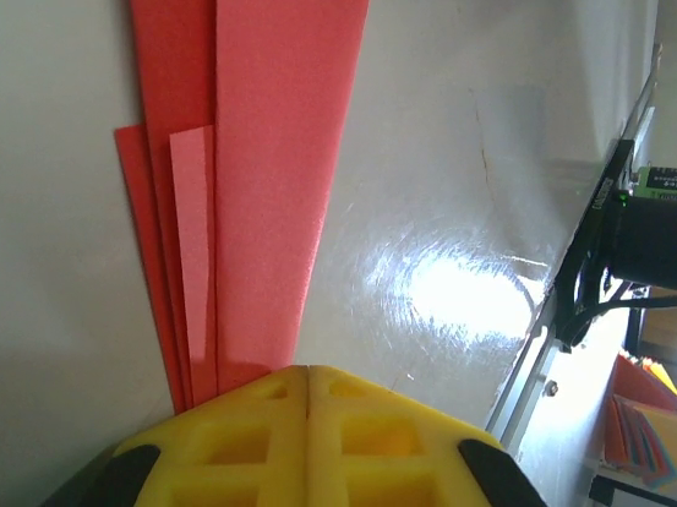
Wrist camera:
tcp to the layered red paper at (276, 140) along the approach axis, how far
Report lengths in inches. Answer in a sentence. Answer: The gripper's remaining advance to be level with the layered red paper at (276, 140) is 0.3 inches.
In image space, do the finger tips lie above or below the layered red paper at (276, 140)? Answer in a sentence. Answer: In the 2D image, the finger tips are below the layered red paper at (276, 140).
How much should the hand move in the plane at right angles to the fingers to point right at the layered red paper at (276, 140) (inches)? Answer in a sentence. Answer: The end effector points straight at the layered red paper at (276, 140) after shifting 0.2 inches left and 1.9 inches up.
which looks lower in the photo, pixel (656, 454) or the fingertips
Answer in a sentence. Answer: In the photo, pixel (656, 454) appears lower than the fingertips.
